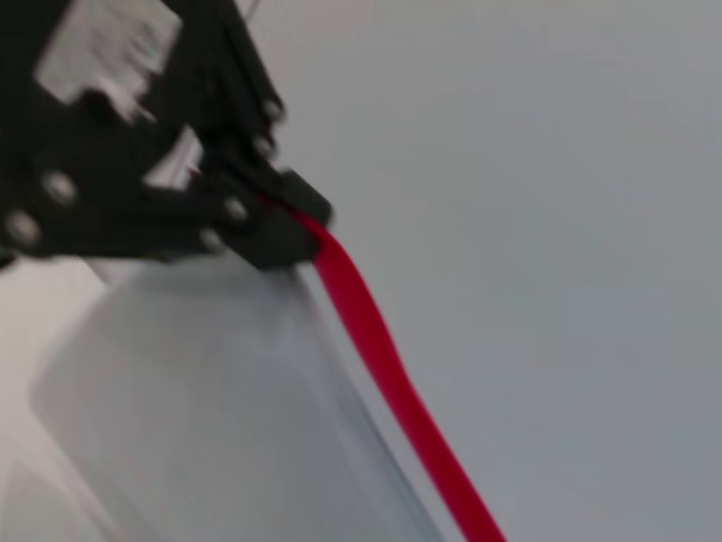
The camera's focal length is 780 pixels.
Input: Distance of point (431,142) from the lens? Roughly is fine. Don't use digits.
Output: three hundred eighty-nine millimetres
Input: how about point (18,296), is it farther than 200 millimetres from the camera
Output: yes
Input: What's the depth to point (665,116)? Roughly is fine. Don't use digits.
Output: three hundred twenty-six millimetres
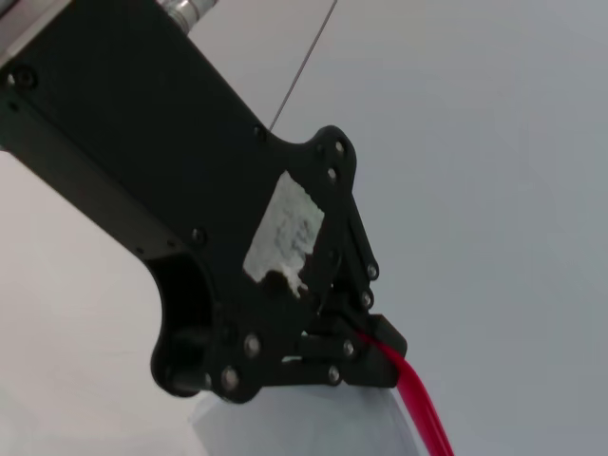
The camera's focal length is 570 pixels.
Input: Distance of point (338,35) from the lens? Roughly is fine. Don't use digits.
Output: four hundred sixty-five millimetres
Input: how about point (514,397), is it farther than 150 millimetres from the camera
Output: yes
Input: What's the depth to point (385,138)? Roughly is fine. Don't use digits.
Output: four hundred twenty-seven millimetres
